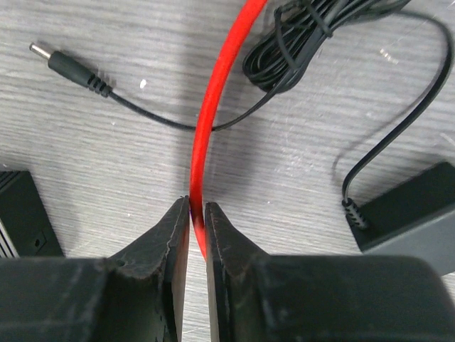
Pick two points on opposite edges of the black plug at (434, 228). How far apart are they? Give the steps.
Actual size ≈ 4.1 cm
Opposite edges: (416, 177), (450, 272)
Size in pixels = √((450 - 416)² + (272 - 177)²) = 101 px
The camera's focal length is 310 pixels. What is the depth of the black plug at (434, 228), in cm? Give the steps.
Distance = focal length · actual size / size in pixels = 310 · 4.1 / 101 = 12.6 cm
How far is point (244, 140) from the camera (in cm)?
13.8
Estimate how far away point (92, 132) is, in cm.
14.5
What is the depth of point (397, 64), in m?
0.114
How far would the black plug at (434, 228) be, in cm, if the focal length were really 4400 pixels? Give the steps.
Distance = focal length · actual size / size in pixels = 4400 · 4.1 / 101 = 178.6 cm
